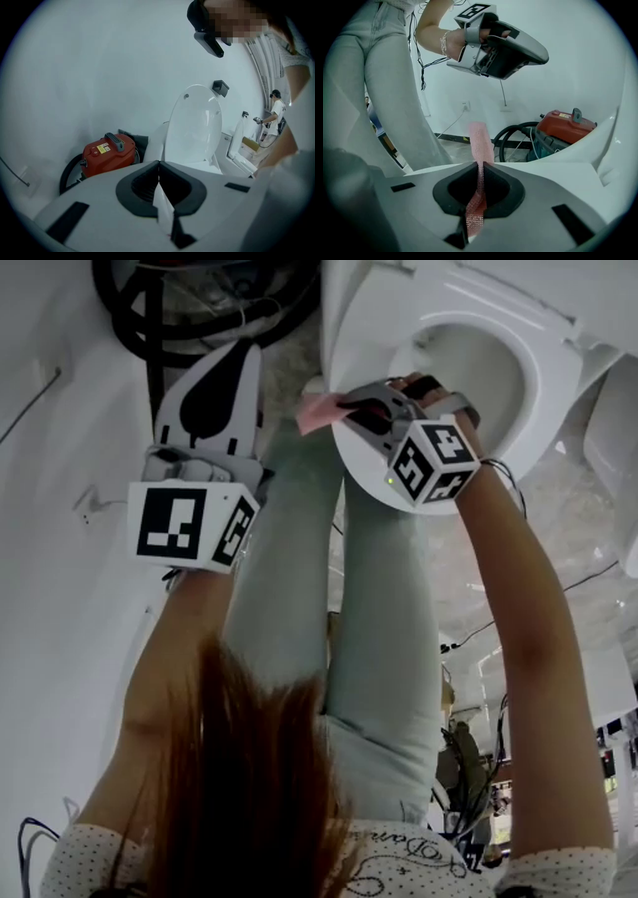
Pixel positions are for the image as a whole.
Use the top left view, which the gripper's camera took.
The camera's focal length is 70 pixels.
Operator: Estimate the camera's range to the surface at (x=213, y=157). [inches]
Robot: 15.1 in
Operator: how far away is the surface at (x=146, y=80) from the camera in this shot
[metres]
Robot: 0.510 m
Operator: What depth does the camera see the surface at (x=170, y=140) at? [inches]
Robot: 10.8 in
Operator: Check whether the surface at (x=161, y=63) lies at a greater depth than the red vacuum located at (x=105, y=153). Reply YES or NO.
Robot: YES
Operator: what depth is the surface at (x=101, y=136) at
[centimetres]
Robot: 56.6 cm
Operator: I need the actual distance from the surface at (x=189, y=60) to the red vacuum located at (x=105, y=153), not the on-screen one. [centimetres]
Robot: 88.6 cm
